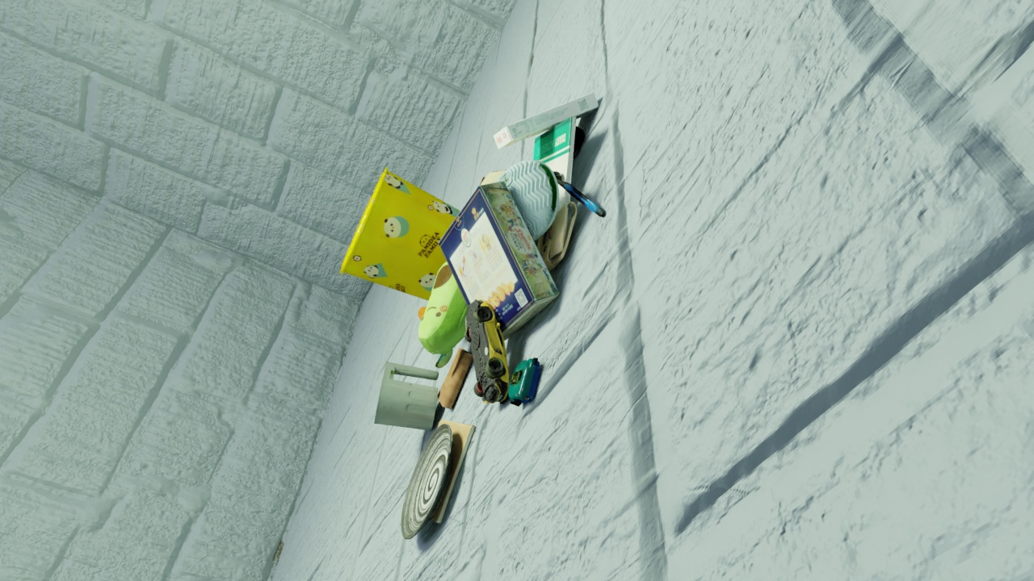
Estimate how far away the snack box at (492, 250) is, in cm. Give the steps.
Edge pixels: (465, 203), (526, 323)
Physical size ≈ 19.0 cm
Apparent size = sqrt((526 - 465)^2 + (323 - 203)^2) = 135 px
Focal length ≈ 740 px
Depth = focal length * physical size / apparent size = 740 * 19.0 / 135 = 104.1 cm
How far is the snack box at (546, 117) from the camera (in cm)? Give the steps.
Edge pixels: (494, 140), (598, 101)
Physical size ≈ 17.8 cm
Apparent size = sqrt((598 - 494)^2 + (140 - 101)^2) = 111 px
Depth = focal length * physical size / apparent size = 740 * 17.8 / 111 = 118.7 cm
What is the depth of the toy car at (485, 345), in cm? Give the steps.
Edge pixels: (478, 300), (496, 402)
Physical size ≈ 14.4 cm
Apparent size = sqrt((496 - 478)^2 + (402 - 300)^2) = 104 px
Depth = focal length * physical size / apparent size = 740 * 14.4 / 104 = 102.5 cm
